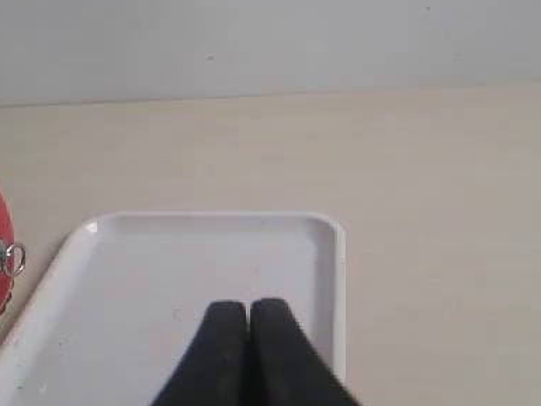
How far is the spot at 335,403 from the spot at 242,69? Report lengths in meters. Leave out the unit.
Answer: 0.602
How far is the spot at 142,162 beyond the spot at 335,403 as seen from the camera? Report lengths in meters. Leave out the unit.
Answer: 0.496
Say which is nearer to the lens: the spot at 16,158 or the spot at 166,368.
Answer: spot at 166,368
how far the spot at 16,158 from the spot at 166,368
Report lengths in meters. Leave out the unit.
Answer: 0.304
Using depth, how far is the spot at 142,162 from the spot at 127,142? Report lengths in meters. Leave out the unit.
Answer: 0.042
What's the depth to the spot at 127,142? Report lengths in meters. Leave out the unit.
Answer: 0.613
Verify: the spot at 305,252 has smaller depth from the camera than the spot at 242,69. Return a boolean.
Answer: True
